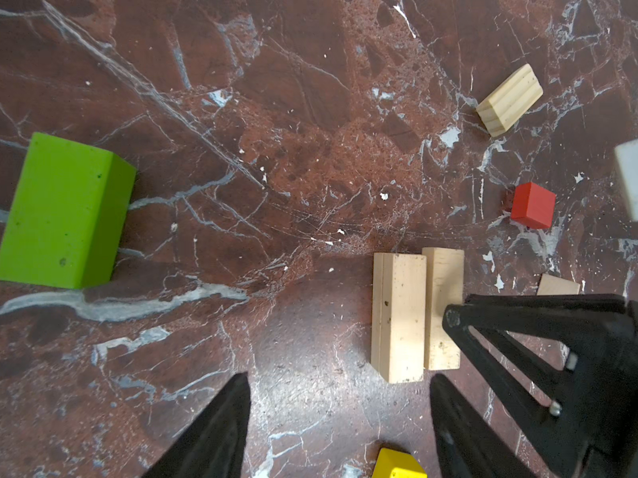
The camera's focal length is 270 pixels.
Is the lime-green bar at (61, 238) at a distance of less than 30 centimetres from the tips of the gripper fingers? Answer yes or no.

Yes

How far left/right must the TCP travel to sit in line with the red cube?

16.6 centimetres right

How far off is the red cube from whoever took this picture?

22.9 centimetres

